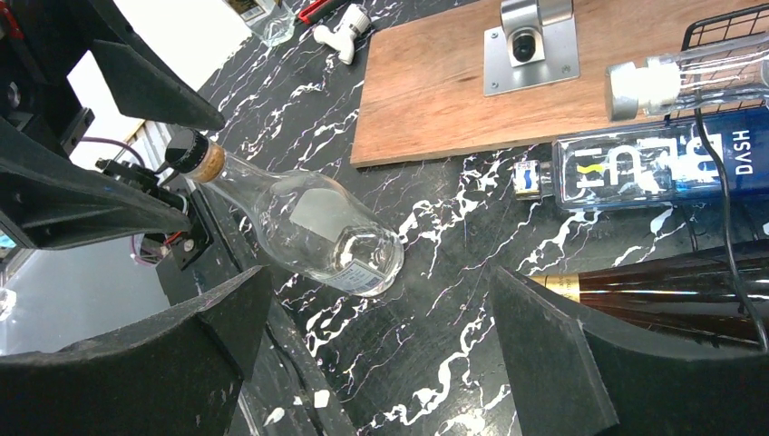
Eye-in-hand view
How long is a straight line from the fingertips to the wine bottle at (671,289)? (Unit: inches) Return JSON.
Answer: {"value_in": 9.2}
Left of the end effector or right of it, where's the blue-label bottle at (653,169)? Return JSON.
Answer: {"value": "right"}
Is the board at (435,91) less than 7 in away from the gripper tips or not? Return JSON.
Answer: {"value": false}
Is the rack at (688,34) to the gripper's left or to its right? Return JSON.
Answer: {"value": "right"}
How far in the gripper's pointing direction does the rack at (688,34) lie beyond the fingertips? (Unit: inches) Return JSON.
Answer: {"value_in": 6.3}
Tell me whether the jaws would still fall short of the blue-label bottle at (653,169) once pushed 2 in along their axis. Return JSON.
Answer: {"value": true}
